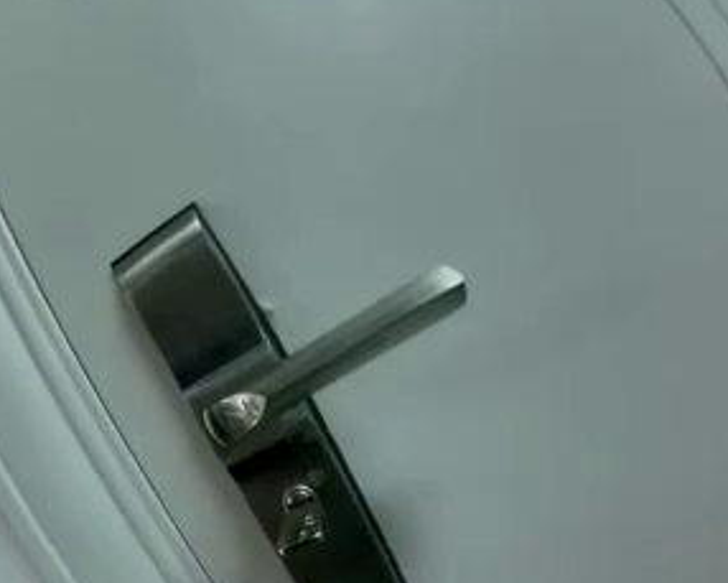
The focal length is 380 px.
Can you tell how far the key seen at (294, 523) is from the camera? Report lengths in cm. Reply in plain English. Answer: I'd estimate 20.5 cm.
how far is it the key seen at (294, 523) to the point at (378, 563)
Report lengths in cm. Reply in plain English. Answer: 6.1 cm
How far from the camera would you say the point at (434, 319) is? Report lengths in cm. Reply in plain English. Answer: 17.1 cm or so.
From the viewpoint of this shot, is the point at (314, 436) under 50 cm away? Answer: Yes
